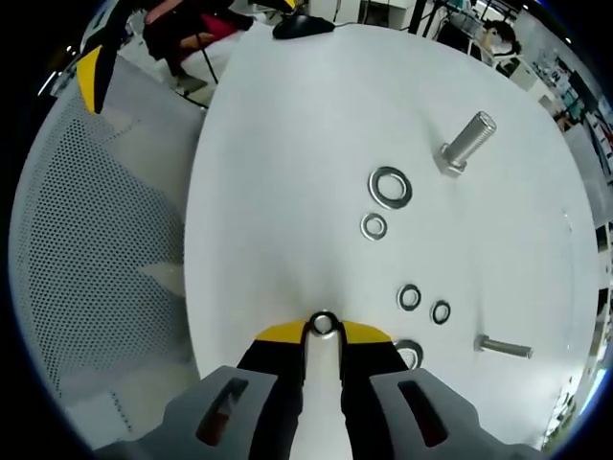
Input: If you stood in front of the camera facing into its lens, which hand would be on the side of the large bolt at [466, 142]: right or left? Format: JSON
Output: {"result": "left"}
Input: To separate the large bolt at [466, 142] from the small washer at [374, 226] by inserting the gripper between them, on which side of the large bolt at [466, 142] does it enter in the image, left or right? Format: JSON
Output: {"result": "left"}
